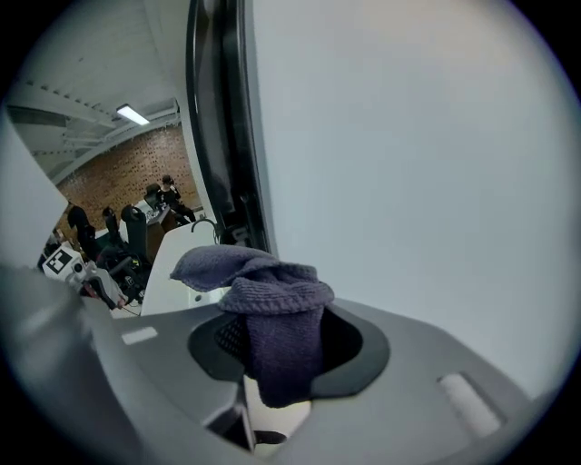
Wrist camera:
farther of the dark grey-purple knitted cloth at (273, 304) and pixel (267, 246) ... pixel (267, 246)
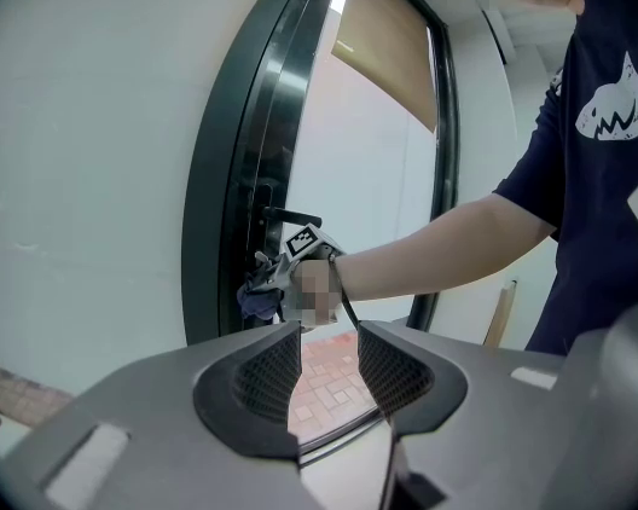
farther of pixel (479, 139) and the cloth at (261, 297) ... pixel (479, 139)
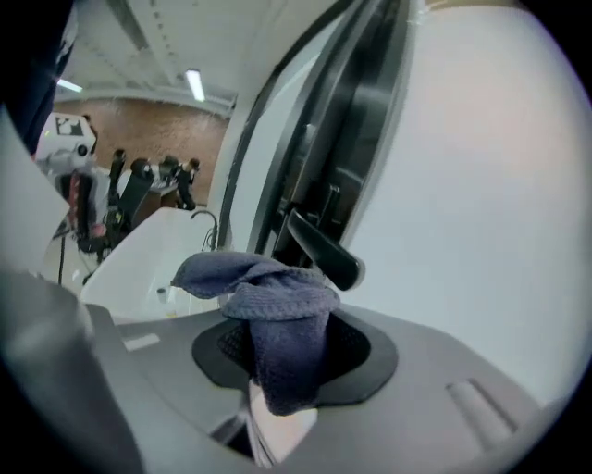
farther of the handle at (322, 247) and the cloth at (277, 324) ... handle
